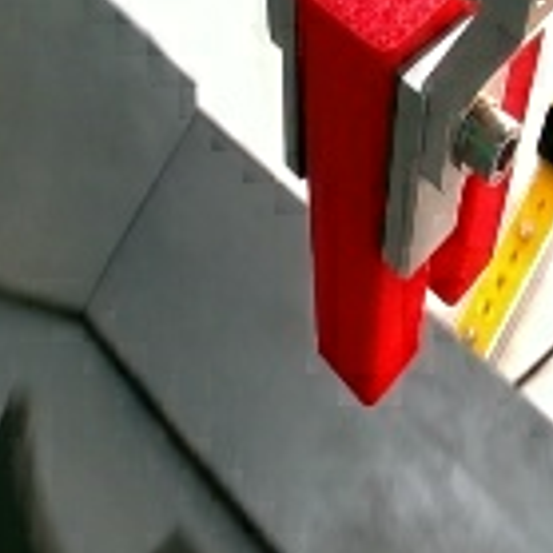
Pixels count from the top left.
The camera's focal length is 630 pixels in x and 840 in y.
Question: please estimate depth for the spot at pixel 61,105
Answer: About 0.462m.

Question: what's the real distance the spot at pixel 161,487 to the spot at pixel 304,463
Answer: About 0.091m.

Question: Which is the far one, the spot at pixel 236,97 or the spot at pixel 45,37?
Answer: The spot at pixel 236,97.

Question: Give the depth of the spot at pixel 220,85 relative to the camera.
Answer: About 0.752m.

Question: The spot at pixel 304,463 — depth?
Answer: About 0.393m.

Question: What's the distance from my viewpoint to the spot at pixel 117,379?
Answer: About 0.431m.

Question: Tell me the distance between the spot at pixel 45,37 and the spot at pixel 236,97.
Answer: About 0.309m.

